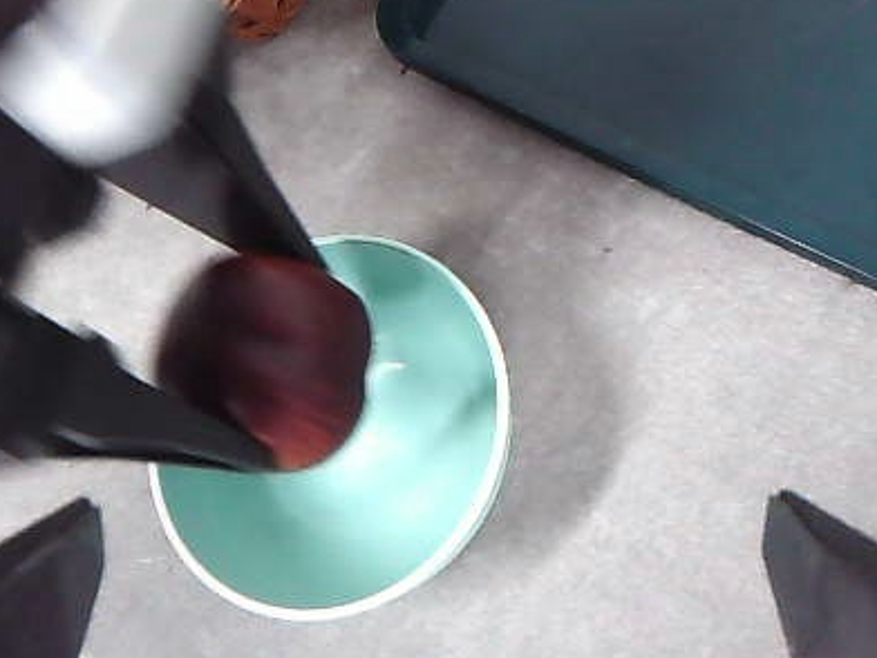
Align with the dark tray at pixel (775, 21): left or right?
Right
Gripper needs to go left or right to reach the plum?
Left
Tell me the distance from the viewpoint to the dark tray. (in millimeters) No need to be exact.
366 mm
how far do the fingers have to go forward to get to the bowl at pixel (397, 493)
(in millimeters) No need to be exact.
196 mm
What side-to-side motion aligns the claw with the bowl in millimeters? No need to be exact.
Left by 13 mm
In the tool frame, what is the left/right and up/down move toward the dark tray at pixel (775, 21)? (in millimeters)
Right by 123 mm, then up by 29 mm
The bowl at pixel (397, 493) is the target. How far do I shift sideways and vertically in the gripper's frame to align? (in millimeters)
Left by 13 mm, then down by 122 mm
